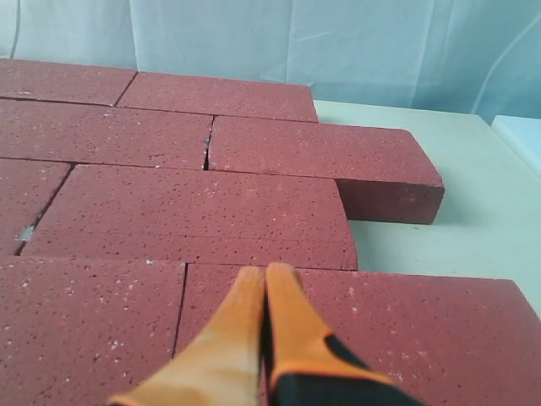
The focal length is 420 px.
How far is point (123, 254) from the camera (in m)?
0.294
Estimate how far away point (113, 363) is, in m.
0.228
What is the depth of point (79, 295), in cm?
26.0
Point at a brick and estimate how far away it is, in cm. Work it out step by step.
Location: (387, 179)
Endpoints: (210, 161), (441, 179)
Size in pixels = sqrt((441 - 210)^2 + (179 - 161)^2) = 232 px
Actual size ≈ 22.9 cm
Depth = focal length * actual size / size in pixels = 420 * 22.9 / 232 = 41.5 cm
